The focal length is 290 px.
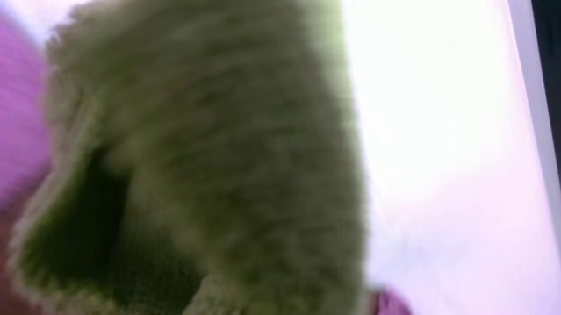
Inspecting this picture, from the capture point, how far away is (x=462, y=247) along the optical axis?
541 millimetres

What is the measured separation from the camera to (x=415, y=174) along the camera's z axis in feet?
1.379

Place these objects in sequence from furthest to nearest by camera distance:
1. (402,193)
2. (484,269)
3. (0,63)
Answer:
(484,269) → (402,193) → (0,63)

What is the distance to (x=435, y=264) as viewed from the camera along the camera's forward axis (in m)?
0.587

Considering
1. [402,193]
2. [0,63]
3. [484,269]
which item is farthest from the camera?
[484,269]

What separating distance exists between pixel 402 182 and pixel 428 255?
0.782 ft

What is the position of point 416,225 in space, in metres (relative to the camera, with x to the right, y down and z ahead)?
(0.242, 0.121, 0.501)

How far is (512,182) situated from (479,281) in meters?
0.309

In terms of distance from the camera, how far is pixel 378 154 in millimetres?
401

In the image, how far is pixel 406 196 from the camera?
449 millimetres

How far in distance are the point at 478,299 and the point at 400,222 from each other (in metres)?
0.367

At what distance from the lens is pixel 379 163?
41.1 centimetres

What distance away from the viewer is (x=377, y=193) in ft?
1.486

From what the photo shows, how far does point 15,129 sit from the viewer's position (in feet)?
0.614

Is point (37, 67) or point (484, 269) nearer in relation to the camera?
point (37, 67)

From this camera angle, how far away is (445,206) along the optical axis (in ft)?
1.516

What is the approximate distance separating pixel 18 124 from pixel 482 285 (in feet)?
2.671

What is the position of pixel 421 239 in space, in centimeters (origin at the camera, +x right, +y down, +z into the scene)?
(26.6, 15.5, 53.0)

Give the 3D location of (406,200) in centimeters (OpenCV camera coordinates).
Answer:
(20.4, 6.9, 45.7)

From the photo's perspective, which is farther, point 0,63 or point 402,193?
point 402,193

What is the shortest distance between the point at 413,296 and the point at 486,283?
0.161 m

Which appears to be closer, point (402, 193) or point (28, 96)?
point (28, 96)

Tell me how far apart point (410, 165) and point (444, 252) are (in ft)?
0.866
